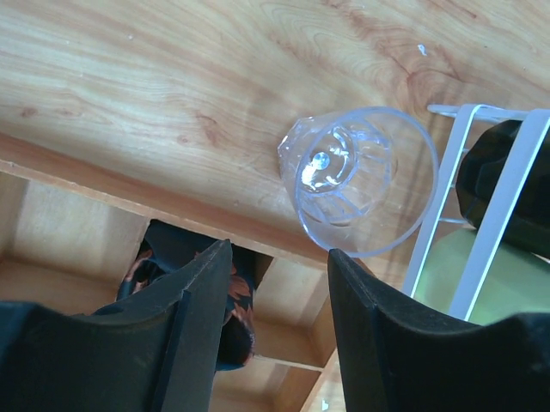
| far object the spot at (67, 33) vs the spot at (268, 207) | the spot at (268, 207) |
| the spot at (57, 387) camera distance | 4.0 cm |
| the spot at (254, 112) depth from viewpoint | 24.1 cm |
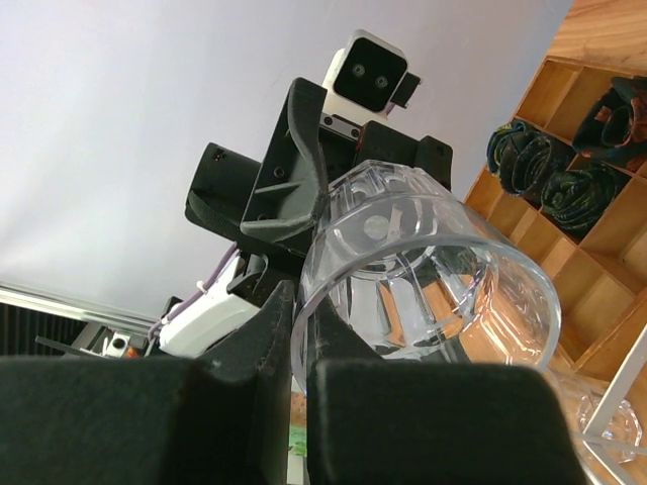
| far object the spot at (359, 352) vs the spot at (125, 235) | the spot at (125, 235) |
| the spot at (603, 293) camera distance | 40.9 cm |
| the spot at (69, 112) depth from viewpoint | 69.5 cm |
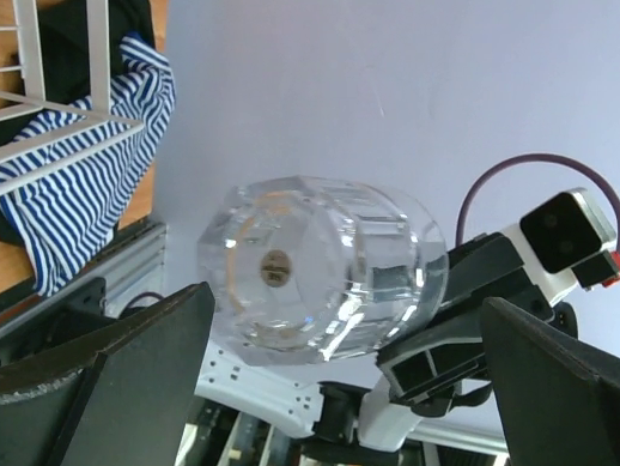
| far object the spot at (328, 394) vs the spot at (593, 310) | the spot at (593, 310) |
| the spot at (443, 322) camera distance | 22.7 cm |
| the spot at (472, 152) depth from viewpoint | 73.2 cm |
